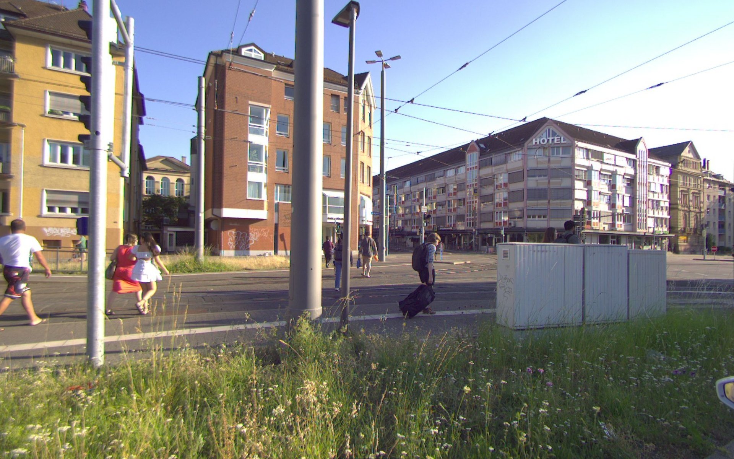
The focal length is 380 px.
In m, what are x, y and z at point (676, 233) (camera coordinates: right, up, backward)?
(59.35, -0.19, -72.75)

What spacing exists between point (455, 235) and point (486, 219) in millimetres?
8915

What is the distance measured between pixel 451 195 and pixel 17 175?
208 feet

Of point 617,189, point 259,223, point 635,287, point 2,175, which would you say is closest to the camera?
point 635,287

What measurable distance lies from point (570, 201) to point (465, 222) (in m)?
18.6

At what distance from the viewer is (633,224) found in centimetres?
6444

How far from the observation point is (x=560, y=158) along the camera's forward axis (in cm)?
5674

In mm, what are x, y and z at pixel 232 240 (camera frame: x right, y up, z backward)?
(-12243, -681, -33587)

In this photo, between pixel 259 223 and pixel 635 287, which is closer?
pixel 635 287

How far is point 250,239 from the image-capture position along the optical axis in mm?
34375

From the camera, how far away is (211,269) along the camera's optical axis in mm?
16218

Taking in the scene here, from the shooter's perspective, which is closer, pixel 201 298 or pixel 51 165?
pixel 201 298

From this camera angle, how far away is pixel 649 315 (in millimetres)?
5362

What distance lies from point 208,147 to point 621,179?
219 ft

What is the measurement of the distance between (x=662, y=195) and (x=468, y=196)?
36.7 metres

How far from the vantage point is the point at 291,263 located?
4.27m

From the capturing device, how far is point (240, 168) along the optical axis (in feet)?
108

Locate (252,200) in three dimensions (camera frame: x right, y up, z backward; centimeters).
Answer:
(-1049, 272, -3351)

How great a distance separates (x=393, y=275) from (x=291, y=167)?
1052 centimetres

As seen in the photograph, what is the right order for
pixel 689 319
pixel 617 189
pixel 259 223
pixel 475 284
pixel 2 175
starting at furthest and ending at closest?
1. pixel 617 189
2. pixel 259 223
3. pixel 2 175
4. pixel 475 284
5. pixel 689 319

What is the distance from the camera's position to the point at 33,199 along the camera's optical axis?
25760 millimetres

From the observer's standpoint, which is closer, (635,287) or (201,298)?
(635,287)

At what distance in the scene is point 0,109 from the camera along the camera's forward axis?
82.2 ft
